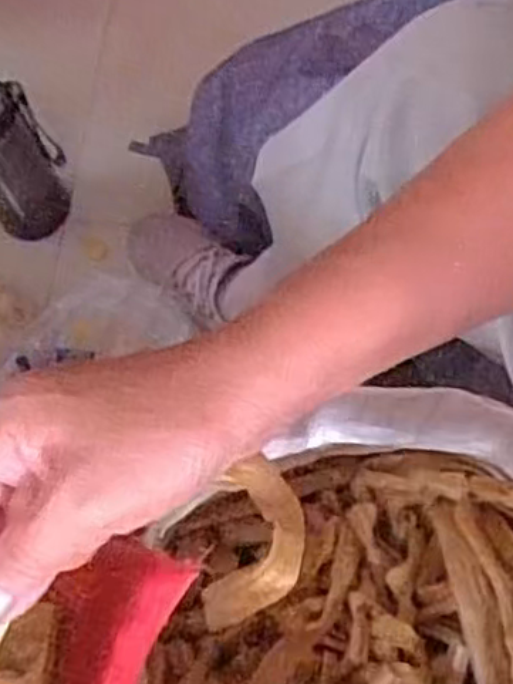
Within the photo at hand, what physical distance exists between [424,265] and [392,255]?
12 mm

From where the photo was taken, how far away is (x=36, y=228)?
2.945 ft

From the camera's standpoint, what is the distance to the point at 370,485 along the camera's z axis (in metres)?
0.64

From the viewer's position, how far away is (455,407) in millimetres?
519

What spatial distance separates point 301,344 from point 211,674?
0.35 metres

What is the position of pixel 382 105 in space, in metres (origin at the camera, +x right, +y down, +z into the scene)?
(0.068, -0.127, 0.478)

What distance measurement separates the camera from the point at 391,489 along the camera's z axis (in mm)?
636

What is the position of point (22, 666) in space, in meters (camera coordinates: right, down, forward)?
(-0.088, 0.122, 0.372)

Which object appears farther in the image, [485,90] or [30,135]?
[30,135]

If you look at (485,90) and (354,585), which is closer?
(485,90)

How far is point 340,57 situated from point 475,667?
0.46 m

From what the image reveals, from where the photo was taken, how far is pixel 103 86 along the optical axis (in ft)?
3.86

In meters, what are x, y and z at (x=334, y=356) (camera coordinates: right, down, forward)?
(0.027, 0.005, 0.311)

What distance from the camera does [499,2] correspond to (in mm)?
462

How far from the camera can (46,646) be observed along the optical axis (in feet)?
1.24

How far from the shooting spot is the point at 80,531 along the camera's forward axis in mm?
301

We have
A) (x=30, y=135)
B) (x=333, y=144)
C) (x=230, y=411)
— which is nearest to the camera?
(x=230, y=411)

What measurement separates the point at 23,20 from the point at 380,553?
2.527 feet

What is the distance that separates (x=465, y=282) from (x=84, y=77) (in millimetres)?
935

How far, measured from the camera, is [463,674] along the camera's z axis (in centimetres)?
58.3

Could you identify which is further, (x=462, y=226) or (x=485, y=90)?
(x=485, y=90)

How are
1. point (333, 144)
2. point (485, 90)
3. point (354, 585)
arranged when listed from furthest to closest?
1. point (354, 585)
2. point (333, 144)
3. point (485, 90)

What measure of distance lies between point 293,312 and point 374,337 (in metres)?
0.03
